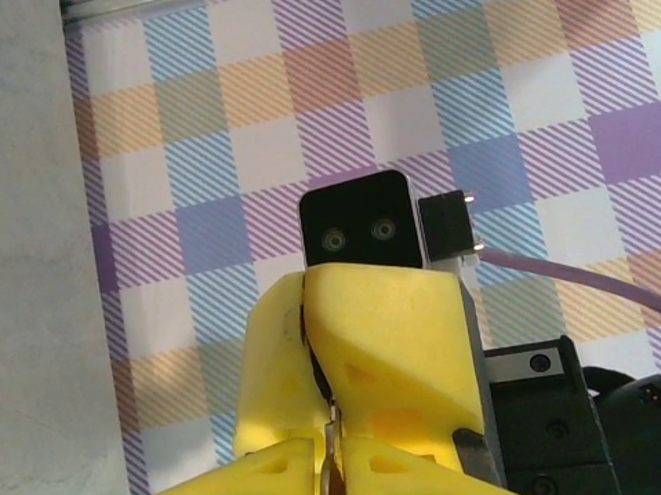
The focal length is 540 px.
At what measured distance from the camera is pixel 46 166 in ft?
1.784

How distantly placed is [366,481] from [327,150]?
2.083ft

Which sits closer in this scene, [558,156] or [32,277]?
[32,277]

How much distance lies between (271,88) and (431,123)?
21.0cm

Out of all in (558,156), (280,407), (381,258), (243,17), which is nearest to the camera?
(280,407)

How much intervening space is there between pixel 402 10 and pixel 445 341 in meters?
0.691

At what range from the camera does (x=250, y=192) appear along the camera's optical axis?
689 mm

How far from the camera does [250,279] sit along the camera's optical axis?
673mm

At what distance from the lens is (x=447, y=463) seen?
10.0cm

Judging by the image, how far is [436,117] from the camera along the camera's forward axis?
2.242ft

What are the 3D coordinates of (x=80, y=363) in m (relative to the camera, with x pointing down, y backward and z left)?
(0.114, -0.526, 0.246)

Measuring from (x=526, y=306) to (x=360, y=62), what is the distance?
0.368 metres

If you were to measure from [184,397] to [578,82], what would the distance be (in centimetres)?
62.2

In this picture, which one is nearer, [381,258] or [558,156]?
[381,258]

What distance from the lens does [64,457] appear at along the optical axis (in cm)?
46.4

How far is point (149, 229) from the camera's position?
69.1 centimetres

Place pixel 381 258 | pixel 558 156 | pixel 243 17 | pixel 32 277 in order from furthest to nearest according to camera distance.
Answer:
pixel 243 17
pixel 558 156
pixel 32 277
pixel 381 258

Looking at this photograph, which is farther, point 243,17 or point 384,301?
point 243,17

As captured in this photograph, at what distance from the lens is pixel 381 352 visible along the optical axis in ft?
0.298

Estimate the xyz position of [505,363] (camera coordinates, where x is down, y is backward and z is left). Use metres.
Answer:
(0.035, -0.163, -0.053)

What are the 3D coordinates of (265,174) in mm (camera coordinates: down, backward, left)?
(-93, -691, 82)

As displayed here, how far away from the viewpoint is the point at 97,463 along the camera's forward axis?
0.515 metres

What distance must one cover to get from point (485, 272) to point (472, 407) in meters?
0.581
